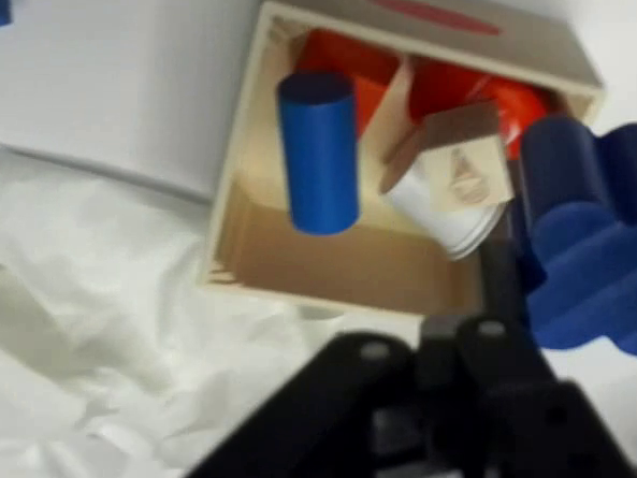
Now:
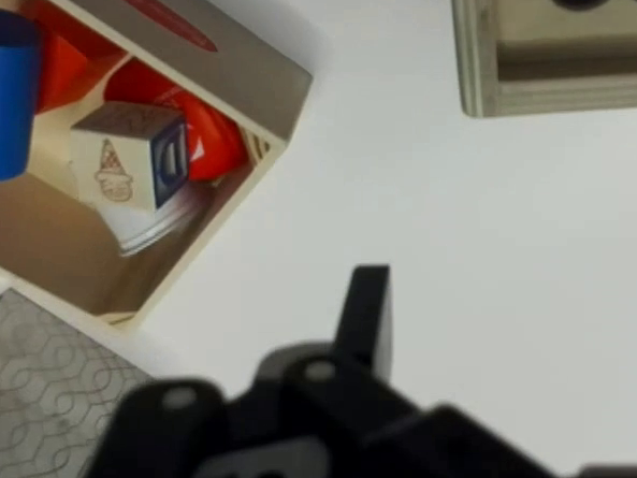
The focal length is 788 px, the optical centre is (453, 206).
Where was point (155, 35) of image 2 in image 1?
[457, 38]
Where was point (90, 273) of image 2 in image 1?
[427, 285]
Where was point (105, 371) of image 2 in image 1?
hidden
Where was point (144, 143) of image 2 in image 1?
[490, 139]
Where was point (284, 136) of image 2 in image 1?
[598, 85]
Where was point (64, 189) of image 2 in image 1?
[368, 221]
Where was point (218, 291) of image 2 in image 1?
hidden
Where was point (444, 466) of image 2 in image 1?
on the gripper
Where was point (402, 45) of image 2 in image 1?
out of view
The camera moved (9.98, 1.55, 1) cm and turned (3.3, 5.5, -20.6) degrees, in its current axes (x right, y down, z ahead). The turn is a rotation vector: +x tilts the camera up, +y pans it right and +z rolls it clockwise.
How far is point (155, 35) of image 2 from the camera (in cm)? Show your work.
Same point in image 1: (457, 38)
Lens distortion: small
Corrected for the turn = (457, 38) rotated by (-3.3, -5.5, 20.6) degrees = (434, 83)
Parallax in x = 434 - 155 = 279 px
Pixels from centre = 434 - 453 = -19 px
Depth = (focal length × move right - pixels from centre × move ahead) / parallax = (788 × 9.98 - (-19) × 1) / 279 = (7864.24 - (-19)) / 279 = 7883.24 / 279 = 28.3 cm
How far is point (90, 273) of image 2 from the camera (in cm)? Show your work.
Same point in image 1: (427, 285)
Lens distortion: small
Corrected for the turn = (427, 285) rotated by (-3.3, -5.5, 20.6) degrees = (317, 303)
Parallax in x = 317 - 90 = 227 px
Pixels from centre = 317 - 453 = -136 px
Depth = (focal length × move right - pixels from centre × move ahead) / parallax = (788 × 9.98 - (-136) × 1) / 227 = (7864.24 - (-136)) / 227 = 8000.24 / 227 = 35.2 cm
